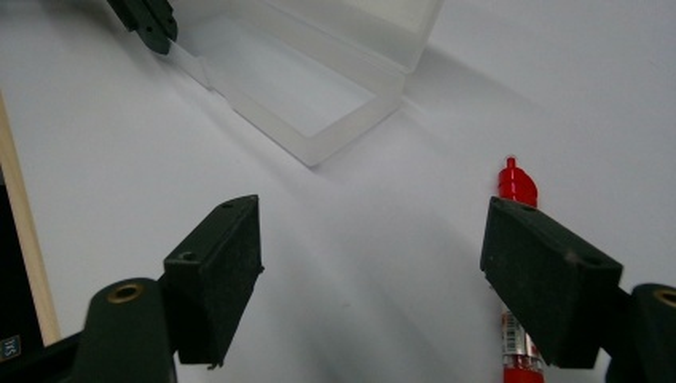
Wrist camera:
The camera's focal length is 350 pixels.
Tell me which of the pen at (515, 185) and the surface at (244, 29) is more distant from the lens. Answer: the surface at (244, 29)
Could you estimate how far the surface at (133, 83) is from the camera? Answer: 22.1 centimeters
How far back from the lens is the surface at (302, 85)? Answer: 21.4 centimeters
Work out which of the surface at (34, 232) and the surface at (321, 280) is closer to the camera. Answer: the surface at (321, 280)
